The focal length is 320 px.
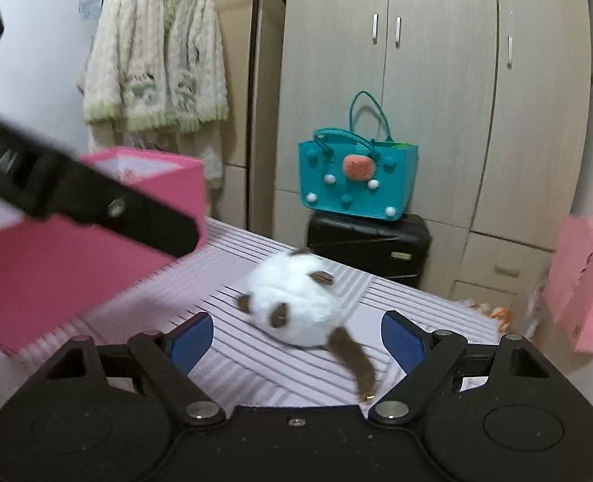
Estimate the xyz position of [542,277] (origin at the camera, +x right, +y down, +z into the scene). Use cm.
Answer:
(83.5, 12.2, 85.0)

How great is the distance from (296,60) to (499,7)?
0.683m

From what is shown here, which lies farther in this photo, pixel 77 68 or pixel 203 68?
pixel 77 68

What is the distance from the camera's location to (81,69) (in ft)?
3.612

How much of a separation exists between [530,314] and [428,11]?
0.967 meters

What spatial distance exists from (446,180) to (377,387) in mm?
838

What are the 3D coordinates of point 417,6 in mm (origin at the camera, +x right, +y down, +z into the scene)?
(358, -695, 714)

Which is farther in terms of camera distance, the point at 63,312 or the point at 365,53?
the point at 365,53

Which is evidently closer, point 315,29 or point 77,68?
point 315,29

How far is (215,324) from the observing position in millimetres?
263

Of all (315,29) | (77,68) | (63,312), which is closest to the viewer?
(63,312)

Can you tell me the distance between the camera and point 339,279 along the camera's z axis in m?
0.347

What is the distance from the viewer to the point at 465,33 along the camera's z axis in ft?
2.274

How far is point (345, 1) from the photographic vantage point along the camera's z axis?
0.787 meters

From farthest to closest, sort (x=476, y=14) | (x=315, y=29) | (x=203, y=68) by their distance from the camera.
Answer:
(x=203, y=68), (x=315, y=29), (x=476, y=14)

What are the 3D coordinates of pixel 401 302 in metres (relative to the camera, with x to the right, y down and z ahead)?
(0.107, 0.063, 0.313)

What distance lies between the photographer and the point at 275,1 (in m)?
1.029

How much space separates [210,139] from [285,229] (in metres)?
0.477

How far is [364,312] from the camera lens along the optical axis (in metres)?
0.295

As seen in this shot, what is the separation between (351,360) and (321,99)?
0.907 m

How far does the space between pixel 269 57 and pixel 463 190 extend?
2.871ft

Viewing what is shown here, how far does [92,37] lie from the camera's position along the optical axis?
3.480 ft

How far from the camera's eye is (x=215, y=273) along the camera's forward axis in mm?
336
